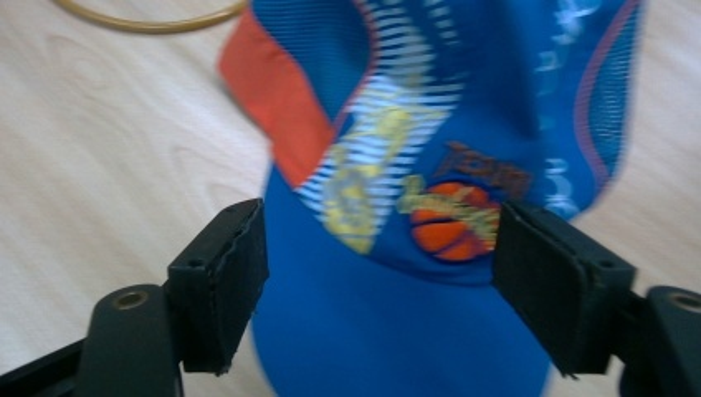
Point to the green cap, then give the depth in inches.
I don't see a green cap.
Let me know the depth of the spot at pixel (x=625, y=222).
It's about 7.8 inches away.
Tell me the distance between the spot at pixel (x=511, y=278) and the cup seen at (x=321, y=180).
The camera can't see the cup from here.
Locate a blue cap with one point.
(x=462, y=124)
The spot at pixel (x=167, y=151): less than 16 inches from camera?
yes
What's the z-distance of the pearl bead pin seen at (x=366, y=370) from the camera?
I don't see any pearl bead pin in this image.
